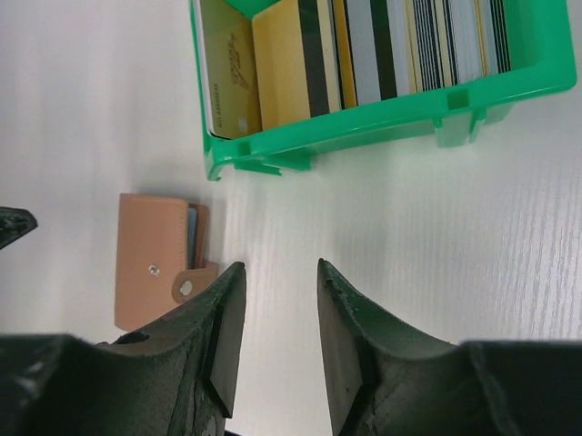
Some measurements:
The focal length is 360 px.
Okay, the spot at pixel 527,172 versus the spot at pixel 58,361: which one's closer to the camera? the spot at pixel 58,361
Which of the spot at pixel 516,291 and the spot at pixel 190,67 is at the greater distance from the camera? the spot at pixel 190,67
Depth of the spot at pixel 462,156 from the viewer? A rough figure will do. approx. 19 centimeters
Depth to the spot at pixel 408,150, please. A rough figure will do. approx. 21 centimeters
